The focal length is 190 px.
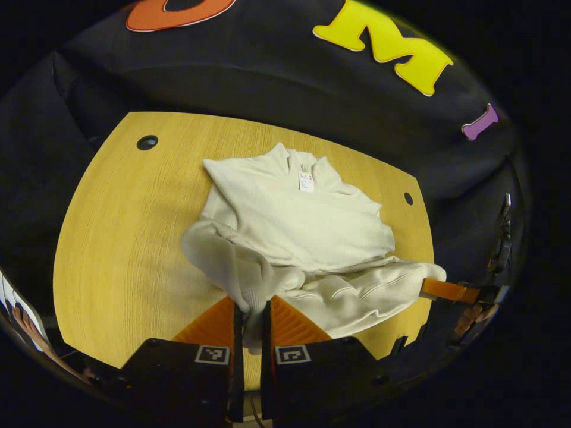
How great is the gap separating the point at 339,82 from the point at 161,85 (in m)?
0.377

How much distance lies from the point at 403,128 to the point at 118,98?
2.435ft

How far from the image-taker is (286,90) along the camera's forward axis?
314mm

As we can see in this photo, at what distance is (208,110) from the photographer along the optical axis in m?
0.350

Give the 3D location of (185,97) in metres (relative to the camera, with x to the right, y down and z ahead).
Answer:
(-0.205, -0.298, 0.301)

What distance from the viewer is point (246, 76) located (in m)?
0.272

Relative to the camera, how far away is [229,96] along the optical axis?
1.052ft

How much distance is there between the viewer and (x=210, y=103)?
1.085 feet

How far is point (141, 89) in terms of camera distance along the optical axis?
0.795 feet

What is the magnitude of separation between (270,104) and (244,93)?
6.6 cm

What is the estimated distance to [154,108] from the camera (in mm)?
308

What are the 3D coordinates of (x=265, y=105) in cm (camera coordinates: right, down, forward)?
(-3.3, -27.2, 35.6)

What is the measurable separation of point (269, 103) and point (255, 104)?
0.031 m

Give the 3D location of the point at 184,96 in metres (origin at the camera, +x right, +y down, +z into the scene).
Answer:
(-0.205, -0.300, 0.296)

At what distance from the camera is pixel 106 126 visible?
0.302 m

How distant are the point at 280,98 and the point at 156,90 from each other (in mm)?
280

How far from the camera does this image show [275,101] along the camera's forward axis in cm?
34.7
